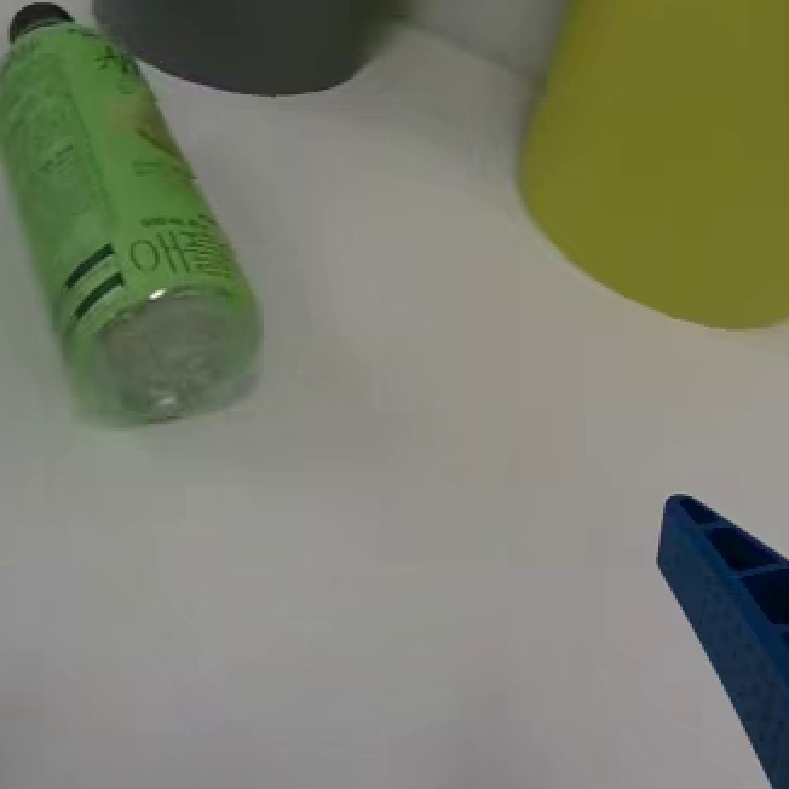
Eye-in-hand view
What does the green-labelled plastic bottle measure across?
A) 0.4 inches B) 1.4 inches C) 0.8 inches D) 2.4 inches
D
camera to the light green bin distance pls
A) 13.4 inches B) 39.7 inches C) 23.1 inches D) 68.3 inches
A
How far do you reckon the light green bin at (x=741, y=8) is from the green-labelled plastic bottle at (x=124, y=221)?
A) 77.3 inches B) 9.1 inches C) 18.6 inches D) 37.9 inches
B
Compute the depth of the green-labelled plastic bottle in camera coordinates.
A) 20.5 inches B) 36.2 inches C) 11.6 inches
C
